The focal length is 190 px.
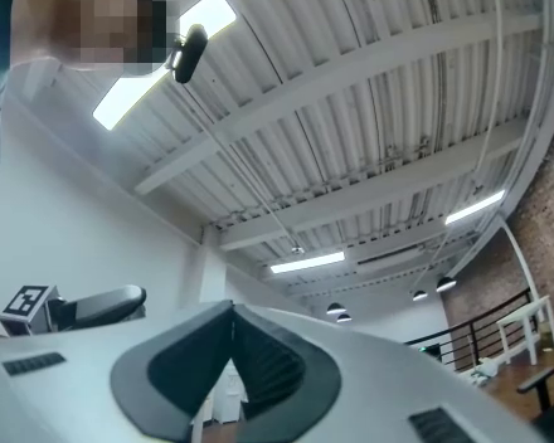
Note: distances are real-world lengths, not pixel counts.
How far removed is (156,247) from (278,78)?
8.012ft

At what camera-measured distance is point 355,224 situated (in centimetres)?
348.6

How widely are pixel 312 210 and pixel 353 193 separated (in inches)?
23.27

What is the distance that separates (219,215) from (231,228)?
30.9cm

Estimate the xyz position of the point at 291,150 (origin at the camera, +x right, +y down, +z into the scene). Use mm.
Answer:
(182, -796, 2083)

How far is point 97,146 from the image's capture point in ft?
5.015

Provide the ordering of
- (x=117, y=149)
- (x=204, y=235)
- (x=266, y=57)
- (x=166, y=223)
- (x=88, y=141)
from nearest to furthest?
(x=266, y=57)
(x=88, y=141)
(x=117, y=149)
(x=166, y=223)
(x=204, y=235)

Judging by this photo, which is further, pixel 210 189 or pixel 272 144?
pixel 210 189

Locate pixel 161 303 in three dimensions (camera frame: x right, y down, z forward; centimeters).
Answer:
(-142.4, 110.8, 206.6)

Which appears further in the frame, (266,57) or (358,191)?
(358,191)

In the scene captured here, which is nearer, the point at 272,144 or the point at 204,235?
the point at 272,144

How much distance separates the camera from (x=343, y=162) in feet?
7.556

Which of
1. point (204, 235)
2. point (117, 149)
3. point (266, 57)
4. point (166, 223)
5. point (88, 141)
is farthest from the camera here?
point (204, 235)

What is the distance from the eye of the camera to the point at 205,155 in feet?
5.394

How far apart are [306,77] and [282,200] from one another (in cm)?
168.6

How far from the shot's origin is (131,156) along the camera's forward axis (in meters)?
1.861

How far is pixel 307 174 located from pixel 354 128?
775 mm

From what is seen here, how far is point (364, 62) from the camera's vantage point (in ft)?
3.716

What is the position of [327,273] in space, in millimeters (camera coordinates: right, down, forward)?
(1443, 1455, 5371)

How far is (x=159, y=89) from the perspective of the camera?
4.288 feet

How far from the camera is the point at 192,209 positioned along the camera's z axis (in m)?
2.831

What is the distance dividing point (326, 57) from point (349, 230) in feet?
9.610

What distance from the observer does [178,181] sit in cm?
231.5
